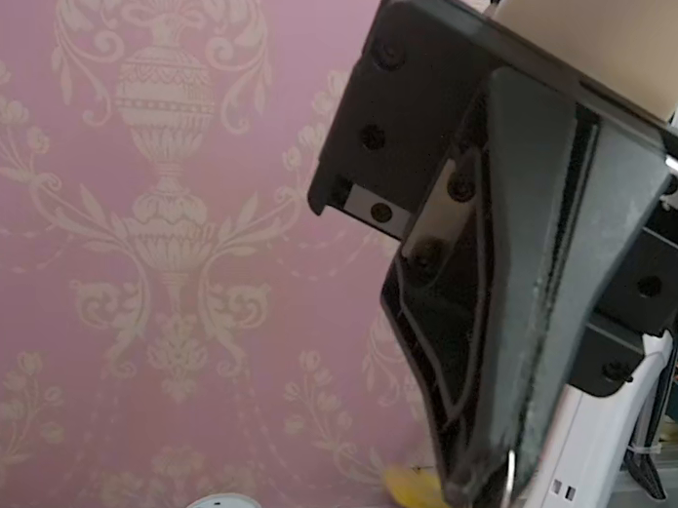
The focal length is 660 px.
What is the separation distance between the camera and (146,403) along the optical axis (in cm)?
74.7

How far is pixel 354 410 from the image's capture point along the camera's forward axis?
0.761m

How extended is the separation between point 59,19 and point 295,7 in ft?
0.630

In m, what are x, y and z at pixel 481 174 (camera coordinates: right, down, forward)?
(0.029, -0.015, 0.130)

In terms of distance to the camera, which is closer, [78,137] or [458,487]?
[458,487]

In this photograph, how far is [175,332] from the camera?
0.721m

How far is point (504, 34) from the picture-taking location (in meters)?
0.150

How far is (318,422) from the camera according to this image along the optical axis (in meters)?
0.764

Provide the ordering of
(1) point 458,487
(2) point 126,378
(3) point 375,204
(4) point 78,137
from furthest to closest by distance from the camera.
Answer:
(2) point 126,378
(4) point 78,137
(3) point 375,204
(1) point 458,487

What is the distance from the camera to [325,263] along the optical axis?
2.304 feet

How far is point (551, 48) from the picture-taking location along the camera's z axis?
150 mm

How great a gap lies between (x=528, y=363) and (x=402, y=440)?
702 millimetres

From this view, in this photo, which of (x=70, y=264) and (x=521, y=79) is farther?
(x=70, y=264)

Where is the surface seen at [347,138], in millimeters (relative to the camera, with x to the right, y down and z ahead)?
(4, -26, 166)

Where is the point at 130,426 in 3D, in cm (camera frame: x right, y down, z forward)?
(-20.4, 16.7, 75.5)

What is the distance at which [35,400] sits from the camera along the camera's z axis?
74.1 centimetres

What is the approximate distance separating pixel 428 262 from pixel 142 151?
54.7 centimetres

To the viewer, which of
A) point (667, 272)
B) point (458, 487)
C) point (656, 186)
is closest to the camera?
point (458, 487)

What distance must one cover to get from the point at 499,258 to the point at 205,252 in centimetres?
60.1

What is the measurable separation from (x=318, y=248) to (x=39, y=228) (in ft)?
0.811

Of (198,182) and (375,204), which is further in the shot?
(198,182)

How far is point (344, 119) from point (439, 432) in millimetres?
76

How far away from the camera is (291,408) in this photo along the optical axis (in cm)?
75.7
